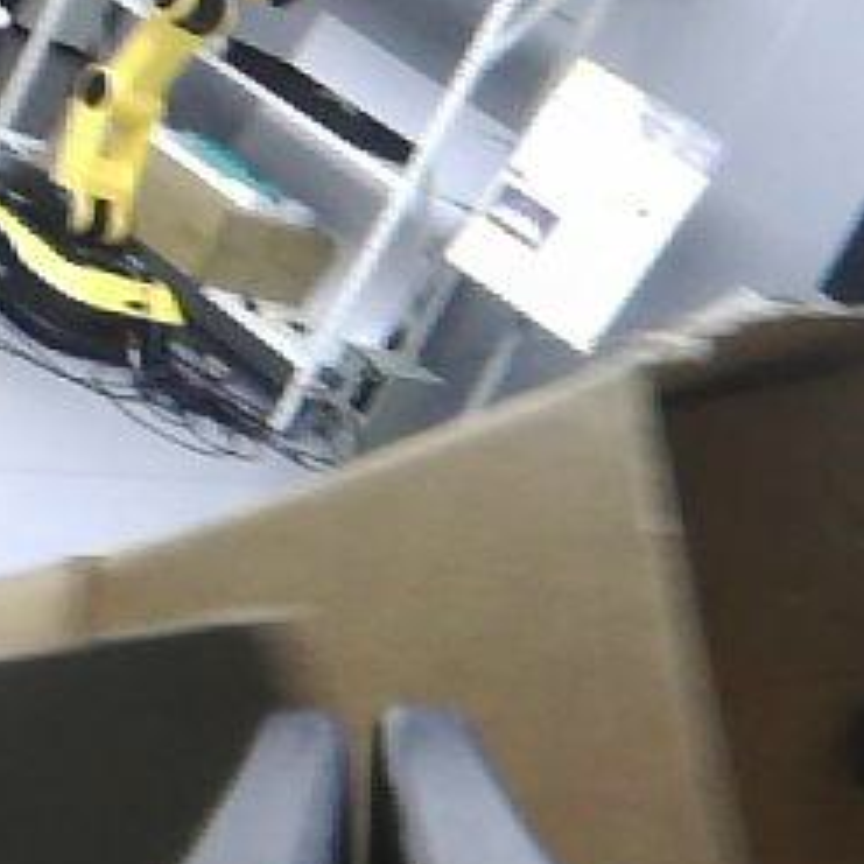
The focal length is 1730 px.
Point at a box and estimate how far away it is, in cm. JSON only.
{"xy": [250, 243], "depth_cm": 495.7}
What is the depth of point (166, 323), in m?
4.626
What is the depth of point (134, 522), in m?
3.596
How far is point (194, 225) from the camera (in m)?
4.882
